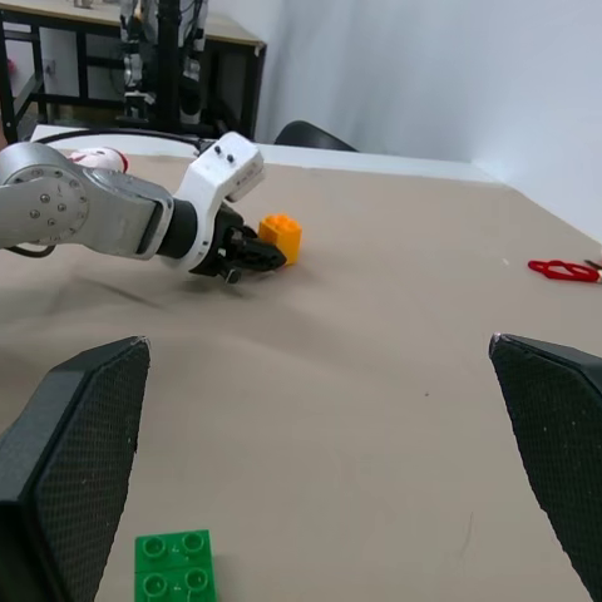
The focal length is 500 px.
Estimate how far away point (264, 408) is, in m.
0.322
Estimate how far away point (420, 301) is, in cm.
47.6
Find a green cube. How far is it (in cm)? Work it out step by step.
Location: (174, 561)
Edge pixels: (136, 566), (212, 566)
Span in pixels = 212 - 136 = 76 px
True span ~ 3.0 cm
Depth = focal length * true span / span in pixels = 500 * 3.0 / 76 = 19.7 cm
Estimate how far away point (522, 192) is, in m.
0.787
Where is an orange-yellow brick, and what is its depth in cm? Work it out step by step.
Location: (281, 231)
Edge pixels: (265, 218), (299, 250)
Span in pixels = sqrt((299 - 265)**2 + (250 - 218)**2) = 47 px
True span ~ 4.6 cm
Depth = focal length * true span / span in pixels = 500 * 4.6 / 47 = 48.9 cm
